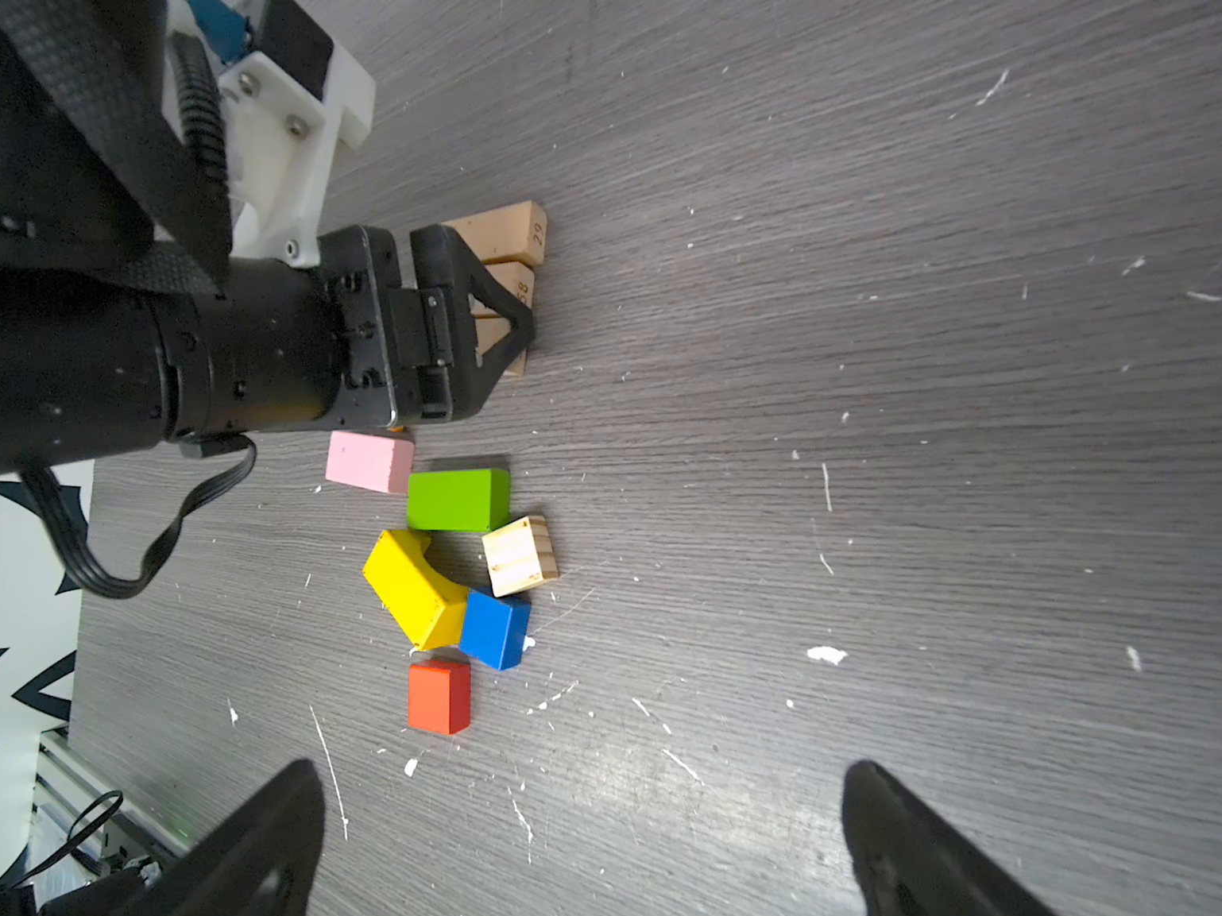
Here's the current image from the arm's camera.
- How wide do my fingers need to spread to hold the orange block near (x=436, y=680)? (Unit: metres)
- around 0.032 m
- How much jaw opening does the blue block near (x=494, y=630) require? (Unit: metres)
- around 0.030 m
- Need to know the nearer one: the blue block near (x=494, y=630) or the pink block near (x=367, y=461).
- the blue block
